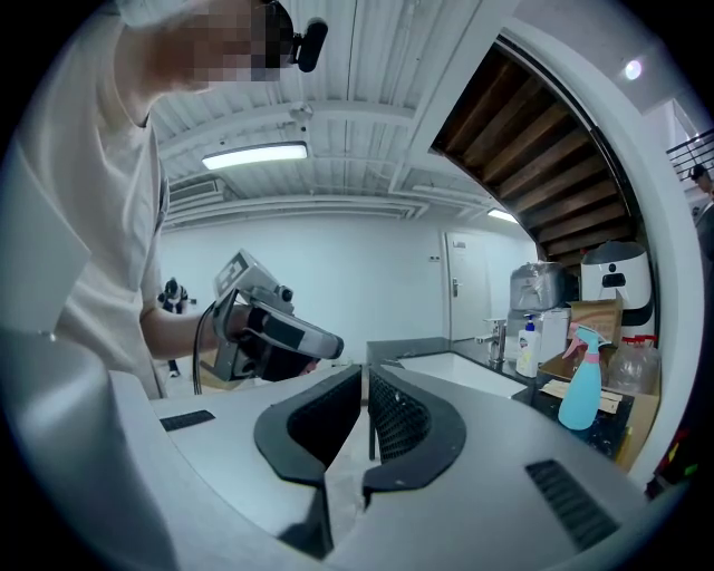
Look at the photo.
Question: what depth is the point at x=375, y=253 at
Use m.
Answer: Approx. 2.7m.

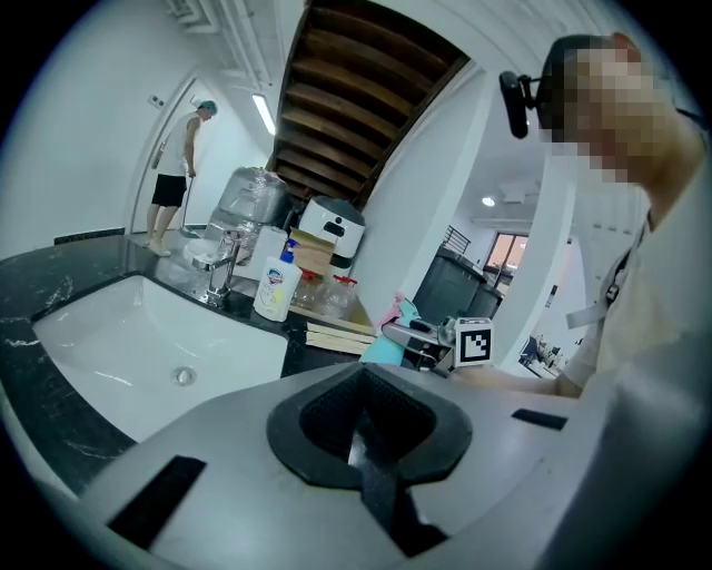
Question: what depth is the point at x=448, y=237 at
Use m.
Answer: Approx. 6.5m.

